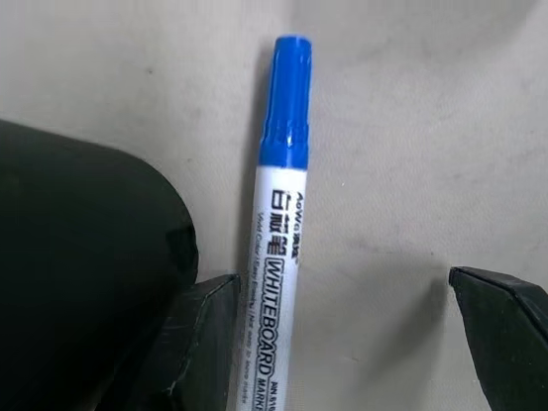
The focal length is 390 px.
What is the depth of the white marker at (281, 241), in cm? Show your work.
Actual size ≈ 1.3 cm
Opposite edges: (251, 239), (299, 243)
Size in the image = √((299 - 251)² + (243 - 239)²) = 48 px
Distance = focal length × actual size / size in the image = 390 × 1.3 / 48 = 10.6 cm
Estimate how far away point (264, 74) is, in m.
0.10
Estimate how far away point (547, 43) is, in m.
0.10
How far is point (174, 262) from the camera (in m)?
0.10
